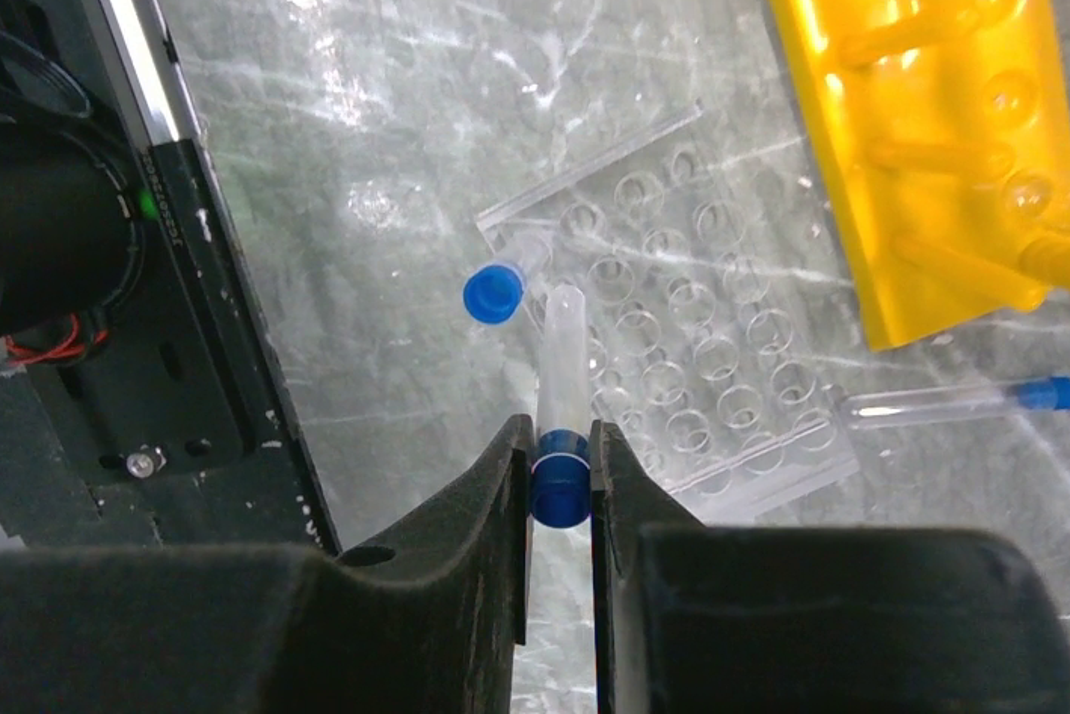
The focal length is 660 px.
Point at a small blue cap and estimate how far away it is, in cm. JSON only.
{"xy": [495, 287], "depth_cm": 21.0}
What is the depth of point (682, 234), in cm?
23.2
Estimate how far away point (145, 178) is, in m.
0.219
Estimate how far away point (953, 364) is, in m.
0.245
